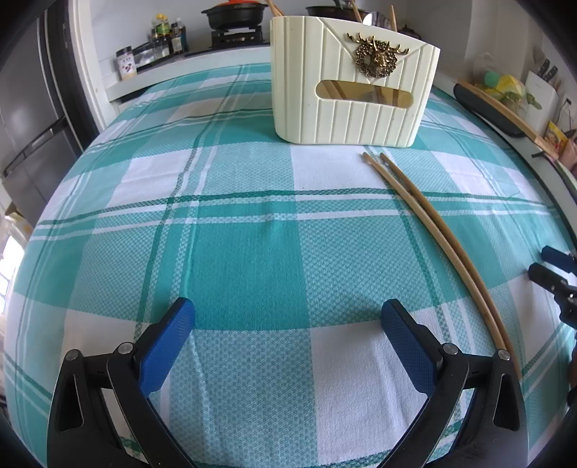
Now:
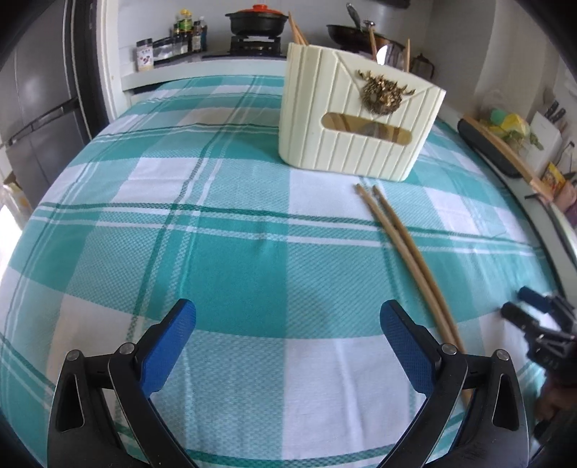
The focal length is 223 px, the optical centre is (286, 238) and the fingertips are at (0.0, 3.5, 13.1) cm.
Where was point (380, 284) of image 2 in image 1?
[404, 255]
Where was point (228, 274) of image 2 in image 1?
[235, 263]
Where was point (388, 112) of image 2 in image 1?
[384, 74]
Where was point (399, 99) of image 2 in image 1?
[394, 59]
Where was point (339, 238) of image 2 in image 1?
[354, 210]
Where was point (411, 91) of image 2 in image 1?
[405, 50]
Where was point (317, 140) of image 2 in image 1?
[314, 112]
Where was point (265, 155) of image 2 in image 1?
[261, 136]
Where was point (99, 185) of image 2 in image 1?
[93, 193]
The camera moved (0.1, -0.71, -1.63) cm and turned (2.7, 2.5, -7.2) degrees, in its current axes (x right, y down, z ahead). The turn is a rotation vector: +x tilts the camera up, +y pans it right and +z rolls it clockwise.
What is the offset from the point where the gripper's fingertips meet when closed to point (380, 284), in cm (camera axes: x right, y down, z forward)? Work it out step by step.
In image 1: (404, 255)
Lens distortion: too large to triangulate
Depth ≈ 14.8 cm
Right of the camera ≈ 6.7 cm
Down from the camera ≈ 3.3 cm
Offset = (right, down, depth) - fingertips = (6.7, 3.3, 14.8) - (0.0, 3.5, 13.1) = (6.7, -0.2, 1.7) cm
Between the fingers? no
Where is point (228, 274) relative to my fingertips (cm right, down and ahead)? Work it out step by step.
In image 1: (235, 263)
Lens distortion: small
With the camera's turn undone = (235, 263) rotated by (-2.7, -2.5, 7.2) degrees = (221, 267)
Shift in x = 221 - 228 = -7 px, too small to triangulate
Depth ≈ 14.1 cm
Right of the camera = (x - centre x) × depth / focal length = (228 - 286) × 14.1 / 223 = -3.7 cm
Down from the camera = (y - centre y) × depth / focal length = (274 - 238) × 14.1 / 223 = 2.3 cm
Offset = (right, down, depth) - fingertips = (-3.7, 2.3, 14.1) - (0.0, 3.5, 13.1) = (-3.7, -1.2, 1.0) cm
Between the fingers? maybe
